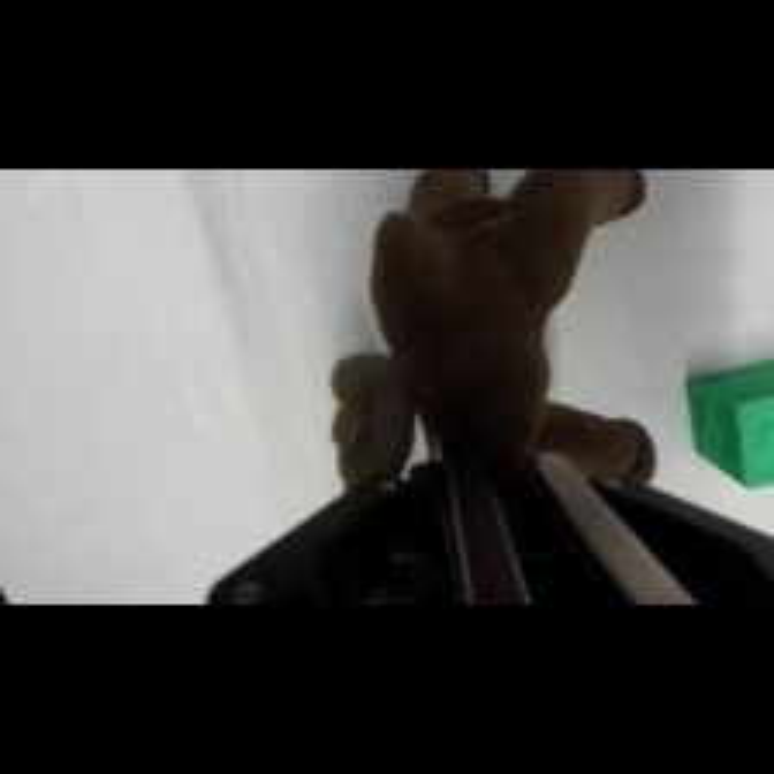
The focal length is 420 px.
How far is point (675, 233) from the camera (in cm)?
25.6
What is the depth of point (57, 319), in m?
0.305
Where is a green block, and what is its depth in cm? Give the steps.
Pixel: (730, 416)
Endpoints: (730, 374), (730, 475)
Size in the image = 475 - 374 = 101 px
True size: about 6.2 cm
Depth = focal length * true size / size in the image = 420 * 6.2 / 101 = 25.8 cm
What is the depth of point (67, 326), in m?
0.305
